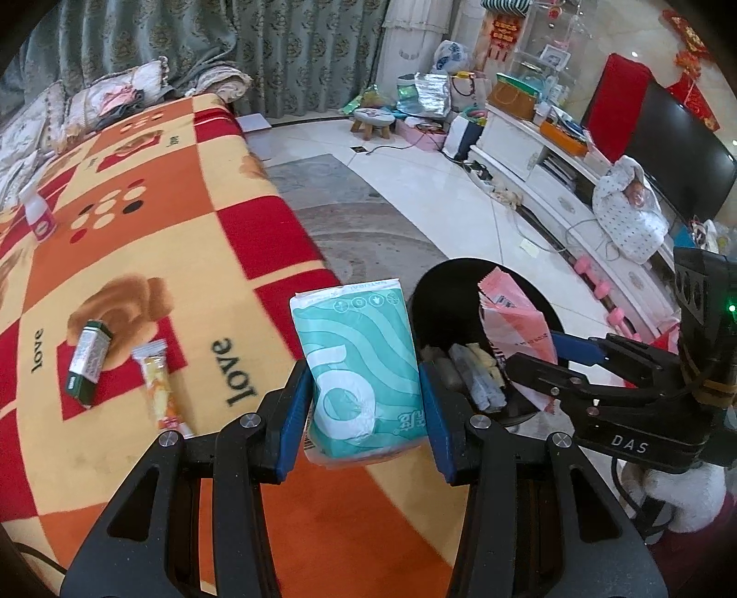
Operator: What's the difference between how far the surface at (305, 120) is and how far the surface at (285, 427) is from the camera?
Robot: 1.682 m
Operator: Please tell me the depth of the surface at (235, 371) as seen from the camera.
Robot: 0.197 m
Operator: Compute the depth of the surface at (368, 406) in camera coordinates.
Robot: 0.104 m
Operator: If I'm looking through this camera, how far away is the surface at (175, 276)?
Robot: 0.237 m
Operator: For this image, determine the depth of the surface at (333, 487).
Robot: 0.160 m
